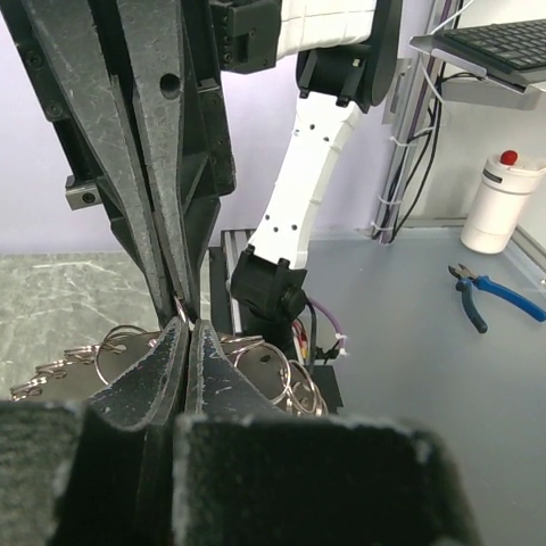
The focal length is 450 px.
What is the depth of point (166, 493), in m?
0.059
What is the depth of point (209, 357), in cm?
10.8
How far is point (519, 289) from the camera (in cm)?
71.7
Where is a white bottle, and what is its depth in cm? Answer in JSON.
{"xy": [512, 176], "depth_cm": 70.4}
